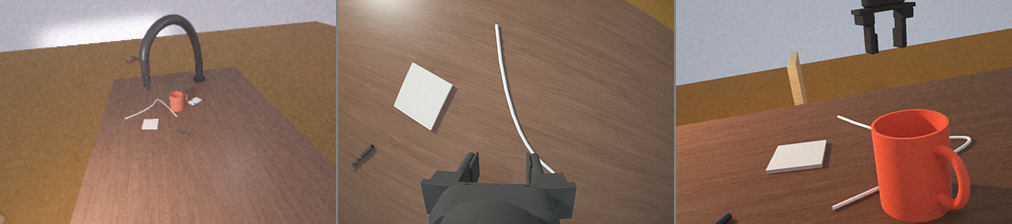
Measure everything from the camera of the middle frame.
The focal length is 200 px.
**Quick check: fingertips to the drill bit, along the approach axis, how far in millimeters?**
139mm

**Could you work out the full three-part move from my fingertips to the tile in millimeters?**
left by 138mm / up by 49mm / forward by 143mm

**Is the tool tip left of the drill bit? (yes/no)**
no

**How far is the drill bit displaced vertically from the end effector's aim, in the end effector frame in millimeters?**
down by 64mm

